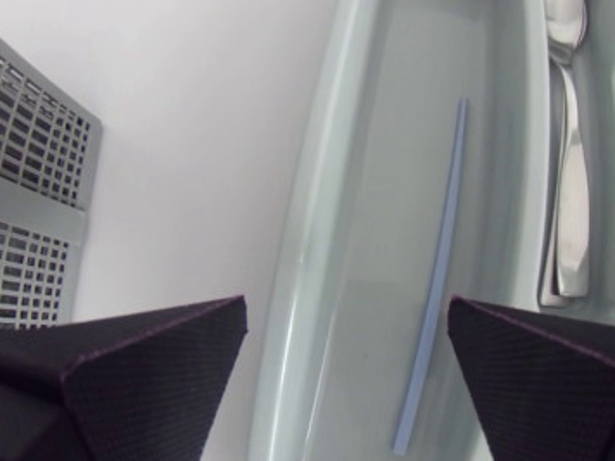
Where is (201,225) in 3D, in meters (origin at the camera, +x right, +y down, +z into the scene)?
(-0.055, -0.002, 0.200)

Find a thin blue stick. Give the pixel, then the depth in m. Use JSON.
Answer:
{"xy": [437, 275], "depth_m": 0.171}

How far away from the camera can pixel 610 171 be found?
149 mm

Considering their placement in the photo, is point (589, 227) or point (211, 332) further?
point (589, 227)

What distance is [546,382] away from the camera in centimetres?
5.9

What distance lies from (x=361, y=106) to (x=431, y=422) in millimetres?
156

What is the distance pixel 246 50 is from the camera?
216 millimetres

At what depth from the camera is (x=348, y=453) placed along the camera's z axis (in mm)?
164

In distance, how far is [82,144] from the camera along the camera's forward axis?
0.654 feet

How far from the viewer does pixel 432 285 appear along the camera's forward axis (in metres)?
0.171

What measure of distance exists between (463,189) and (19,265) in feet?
0.731

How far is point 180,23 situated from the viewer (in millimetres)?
232

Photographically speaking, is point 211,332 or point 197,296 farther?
point 197,296

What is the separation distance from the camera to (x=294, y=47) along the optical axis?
0.691ft

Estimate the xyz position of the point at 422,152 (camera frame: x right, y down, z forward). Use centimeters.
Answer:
(5.6, -3.8, 18.3)

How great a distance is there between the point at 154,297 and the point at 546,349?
186mm

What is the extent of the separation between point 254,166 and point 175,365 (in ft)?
0.462

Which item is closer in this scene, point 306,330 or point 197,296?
point 306,330
